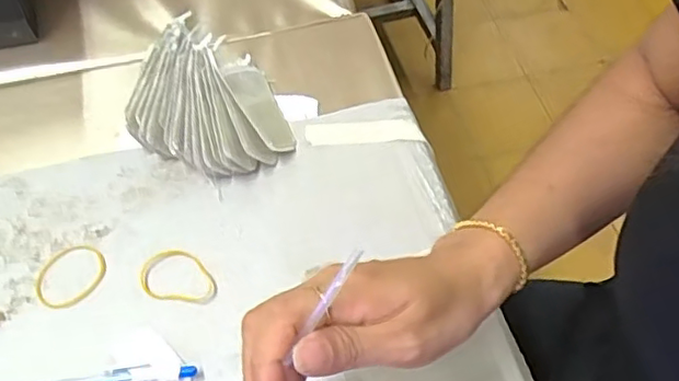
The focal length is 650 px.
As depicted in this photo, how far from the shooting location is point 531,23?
5.322ft

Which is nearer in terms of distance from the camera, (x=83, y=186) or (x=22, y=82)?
(x=83, y=186)

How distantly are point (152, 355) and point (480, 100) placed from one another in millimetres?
1230

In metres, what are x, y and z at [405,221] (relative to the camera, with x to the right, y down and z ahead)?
(0.046, 0.022, 0.453)

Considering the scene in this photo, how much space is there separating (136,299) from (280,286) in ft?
0.306

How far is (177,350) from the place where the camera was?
0.399m

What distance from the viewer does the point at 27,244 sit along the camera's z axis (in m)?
0.442

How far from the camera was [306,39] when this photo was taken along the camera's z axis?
55.7 cm

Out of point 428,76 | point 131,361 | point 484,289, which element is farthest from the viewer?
point 428,76

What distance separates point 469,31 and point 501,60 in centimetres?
10.4

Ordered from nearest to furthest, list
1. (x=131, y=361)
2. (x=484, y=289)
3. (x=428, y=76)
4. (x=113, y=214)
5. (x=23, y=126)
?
(x=484, y=289) < (x=131, y=361) < (x=113, y=214) < (x=23, y=126) < (x=428, y=76)

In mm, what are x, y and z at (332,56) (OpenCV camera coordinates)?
(-6, -112, 547)

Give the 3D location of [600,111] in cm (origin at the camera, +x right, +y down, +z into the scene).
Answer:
(15.5, -4.7, 38.9)

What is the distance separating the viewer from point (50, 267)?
1.420 ft

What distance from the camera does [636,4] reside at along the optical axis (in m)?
1.664

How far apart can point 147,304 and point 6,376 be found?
0.089 meters

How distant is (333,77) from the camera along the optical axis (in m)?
0.534

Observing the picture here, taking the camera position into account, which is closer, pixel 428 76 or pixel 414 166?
pixel 414 166

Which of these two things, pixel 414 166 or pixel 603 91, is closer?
pixel 603 91

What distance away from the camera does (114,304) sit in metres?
0.419

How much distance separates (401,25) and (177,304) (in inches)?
46.78

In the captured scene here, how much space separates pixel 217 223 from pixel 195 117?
0.078 m

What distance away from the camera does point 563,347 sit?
483 mm
